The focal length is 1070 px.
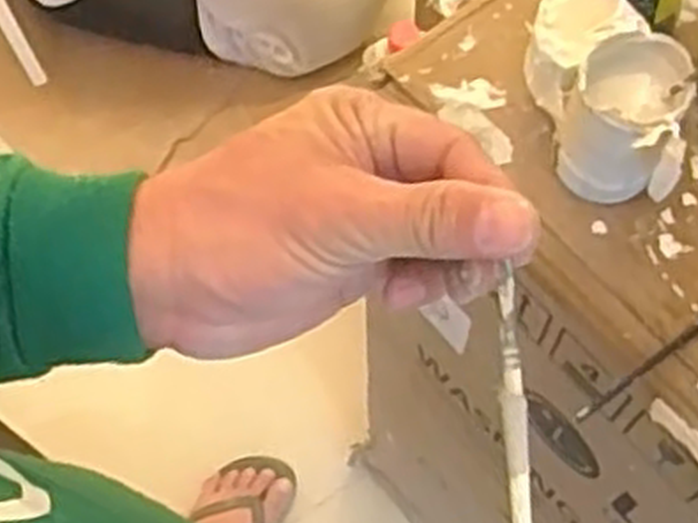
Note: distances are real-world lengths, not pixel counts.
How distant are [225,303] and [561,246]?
26.4 cm

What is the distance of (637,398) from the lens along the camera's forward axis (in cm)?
55.9

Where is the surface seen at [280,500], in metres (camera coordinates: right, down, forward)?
(-0.087, 0.301, 1.340)

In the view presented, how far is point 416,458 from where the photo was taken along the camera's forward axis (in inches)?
47.72

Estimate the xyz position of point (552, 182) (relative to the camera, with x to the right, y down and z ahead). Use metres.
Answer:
(0.108, -0.042, 0.567)

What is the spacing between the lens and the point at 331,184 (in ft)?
1.093

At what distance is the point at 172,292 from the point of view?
1.131 ft

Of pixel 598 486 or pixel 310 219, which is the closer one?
pixel 310 219

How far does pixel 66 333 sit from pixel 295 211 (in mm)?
90

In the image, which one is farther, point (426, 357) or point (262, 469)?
point (262, 469)

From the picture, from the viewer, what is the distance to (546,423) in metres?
0.711

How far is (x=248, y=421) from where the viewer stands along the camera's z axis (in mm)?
1402

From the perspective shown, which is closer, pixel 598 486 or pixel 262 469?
pixel 598 486

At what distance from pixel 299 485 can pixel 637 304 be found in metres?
0.880

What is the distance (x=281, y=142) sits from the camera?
342 mm

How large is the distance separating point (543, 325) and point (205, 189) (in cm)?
30.6

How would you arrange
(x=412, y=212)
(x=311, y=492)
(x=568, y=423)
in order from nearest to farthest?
(x=412, y=212), (x=568, y=423), (x=311, y=492)

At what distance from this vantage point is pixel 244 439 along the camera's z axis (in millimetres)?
1392

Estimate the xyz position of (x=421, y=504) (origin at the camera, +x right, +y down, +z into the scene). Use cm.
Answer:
(8.8, 29.6, 129.3)

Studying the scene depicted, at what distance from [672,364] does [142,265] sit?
30.2cm

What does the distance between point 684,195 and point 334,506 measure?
2.889ft

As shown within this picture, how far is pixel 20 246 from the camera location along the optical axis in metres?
0.337

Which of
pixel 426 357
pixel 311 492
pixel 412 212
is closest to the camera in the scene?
pixel 412 212
